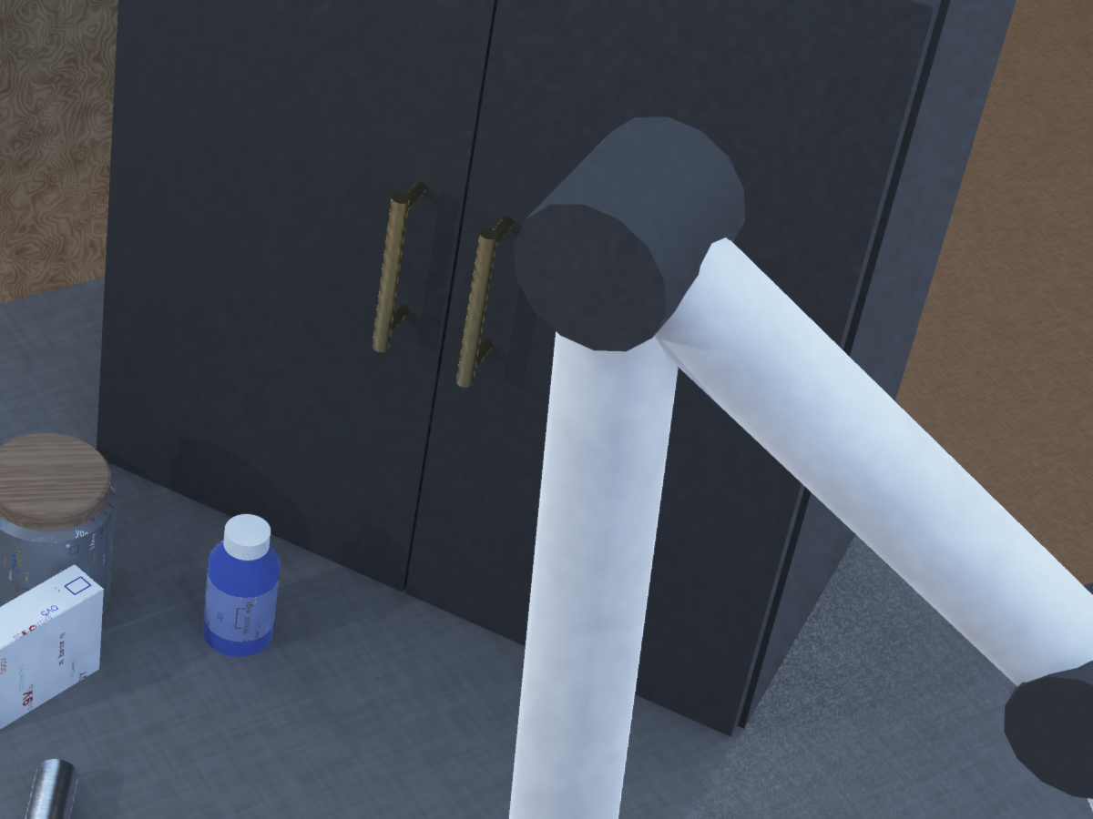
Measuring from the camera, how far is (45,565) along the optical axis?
71.15 inches

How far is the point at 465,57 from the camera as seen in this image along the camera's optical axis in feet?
5.410

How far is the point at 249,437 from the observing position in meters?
1.916

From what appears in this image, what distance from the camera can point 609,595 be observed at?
120.9 cm

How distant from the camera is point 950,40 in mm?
1559

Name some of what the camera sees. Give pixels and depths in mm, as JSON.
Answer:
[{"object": "jar", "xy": [54, 512], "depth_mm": 1786}]

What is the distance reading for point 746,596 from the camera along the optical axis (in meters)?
1.801

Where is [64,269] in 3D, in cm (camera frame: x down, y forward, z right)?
(-11.4, 227.5, -39.3)

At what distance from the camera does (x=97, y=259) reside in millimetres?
2288

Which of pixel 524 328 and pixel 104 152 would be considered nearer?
pixel 524 328

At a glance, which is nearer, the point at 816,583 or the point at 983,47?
the point at 983,47

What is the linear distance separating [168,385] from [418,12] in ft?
1.304

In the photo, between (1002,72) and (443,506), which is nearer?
(443,506)

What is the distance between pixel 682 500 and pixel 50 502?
0.405m

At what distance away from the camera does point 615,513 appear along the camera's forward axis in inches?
46.42

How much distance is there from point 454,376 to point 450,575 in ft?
0.569

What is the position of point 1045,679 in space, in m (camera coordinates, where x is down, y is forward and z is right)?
(0.116, 1.202, 0.215)

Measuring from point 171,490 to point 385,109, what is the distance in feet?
1.338
